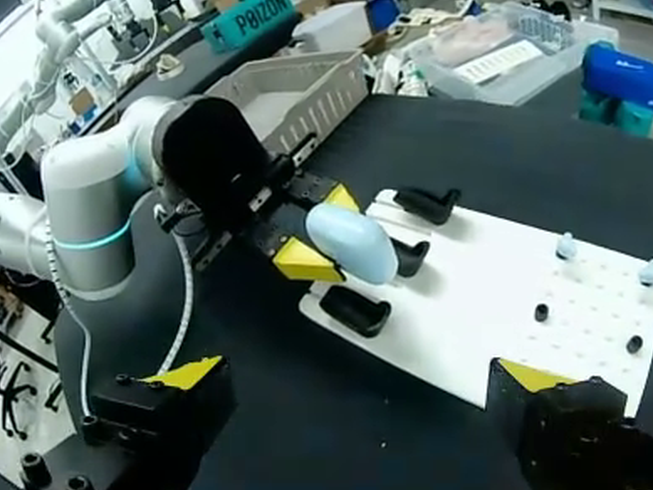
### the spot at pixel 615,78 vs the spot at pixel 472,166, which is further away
The spot at pixel 615,78

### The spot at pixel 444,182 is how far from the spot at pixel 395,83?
About 69.2 cm

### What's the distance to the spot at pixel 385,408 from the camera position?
About 24.7 cm

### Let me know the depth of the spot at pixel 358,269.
About 18.4 cm

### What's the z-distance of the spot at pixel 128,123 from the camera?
About 34.2 cm

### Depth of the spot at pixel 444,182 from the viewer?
About 35.9 cm

